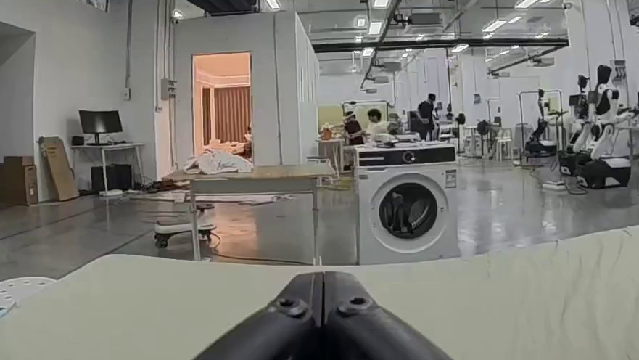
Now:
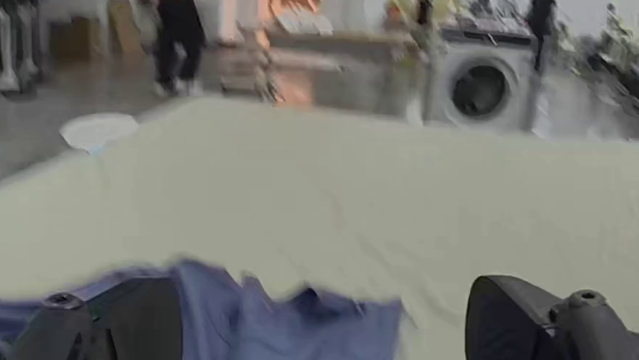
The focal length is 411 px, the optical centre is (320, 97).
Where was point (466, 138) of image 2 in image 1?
[376, 275]
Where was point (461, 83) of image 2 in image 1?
[389, 205]
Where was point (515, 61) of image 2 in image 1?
[439, 174]
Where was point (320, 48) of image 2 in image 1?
[247, 186]
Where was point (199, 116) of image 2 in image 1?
[104, 278]
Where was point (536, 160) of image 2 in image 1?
[448, 288]
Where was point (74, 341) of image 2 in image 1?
on the gripper
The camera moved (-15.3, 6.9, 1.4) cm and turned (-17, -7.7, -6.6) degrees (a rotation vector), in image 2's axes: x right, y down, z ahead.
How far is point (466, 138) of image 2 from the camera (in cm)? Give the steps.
Same point in image 1: (376, 275)
Lens distortion: too large to triangulate
Depth by eye ~ 113.4 cm
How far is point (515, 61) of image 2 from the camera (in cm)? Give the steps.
Same point in image 1: (439, 174)
Lens distortion: too large to triangulate
Depth by eye ~ 225.1 cm
